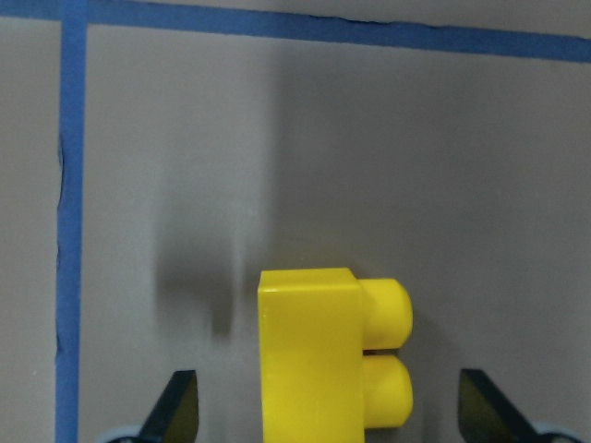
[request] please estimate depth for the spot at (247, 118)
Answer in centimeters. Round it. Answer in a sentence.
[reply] From the viewpoint of this photo, the spot at (247, 118) is 17 centimeters away.
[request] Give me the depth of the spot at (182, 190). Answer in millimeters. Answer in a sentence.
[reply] Measured from the camera, the spot at (182, 190) is 177 millimeters away.
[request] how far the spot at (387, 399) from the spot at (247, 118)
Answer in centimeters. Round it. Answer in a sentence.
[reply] The estimated distance from the spot at (247, 118) to the spot at (387, 399) is 12 centimeters.
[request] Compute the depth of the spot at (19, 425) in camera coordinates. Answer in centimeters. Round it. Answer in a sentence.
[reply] From the lens, the spot at (19, 425) is about 18 centimeters away.
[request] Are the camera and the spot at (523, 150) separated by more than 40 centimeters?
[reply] no
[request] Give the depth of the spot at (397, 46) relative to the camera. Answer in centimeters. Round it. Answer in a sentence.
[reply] In this image, the depth of the spot at (397, 46) is roughly 17 centimeters.
